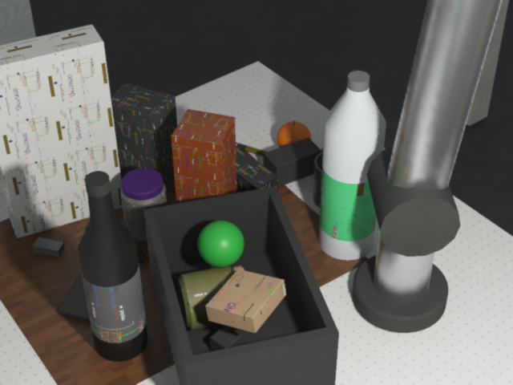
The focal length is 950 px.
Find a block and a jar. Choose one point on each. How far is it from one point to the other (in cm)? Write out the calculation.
Block: pixel (49, 247), depth: about 148.0 cm
Jar: pixel (140, 197), depth: about 144.7 cm
Offset in the image plane: about 16.6 cm
Depth offset = 148.0 - 144.7 = 3.3 cm
Distance = sqrt(offset in the image plane^2 + depth offset^2) = sqrt(16.6^2 + 3.3^2) = 16.9 cm
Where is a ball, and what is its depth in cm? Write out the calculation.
Pixel: (220, 244)
Opposite edges: (204, 260), (236, 227)
Size in the image = sqrt((236 - 204)^2 + (260 - 227)^2) = 46 px
Actual size: about 6.4 cm
Depth = focal length * actual size / size in the image = 950 * 6.4 / 46 = 132.2 cm
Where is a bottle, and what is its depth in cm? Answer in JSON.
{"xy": [349, 171], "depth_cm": 136.0}
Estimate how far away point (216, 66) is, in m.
3.006
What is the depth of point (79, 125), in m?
1.437
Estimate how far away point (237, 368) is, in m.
1.196
